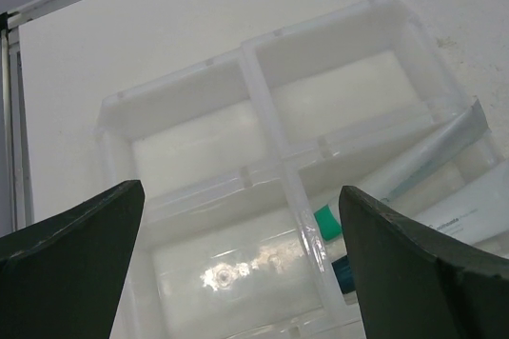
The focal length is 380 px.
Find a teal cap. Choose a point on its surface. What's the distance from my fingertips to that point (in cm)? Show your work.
Where the fingertips would meet: at (239, 192), depth ≈ 14.9 cm
Teal cap: at (331, 229), depth ≈ 31.7 cm
Ahead = object depth - fingertip depth = 31.7 - 14.9 = 16.8 cm
Right of the fingertips ≈ 7.2 cm
Down from the fingertips ≈ 5.1 cm
Straight-line distance = √(ahead² + right² + down²) = √(16.8² + 7.2² + 5.1²) = 19.0 cm
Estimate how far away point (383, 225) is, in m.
0.10
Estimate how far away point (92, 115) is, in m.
0.44
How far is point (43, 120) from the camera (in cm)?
45.3
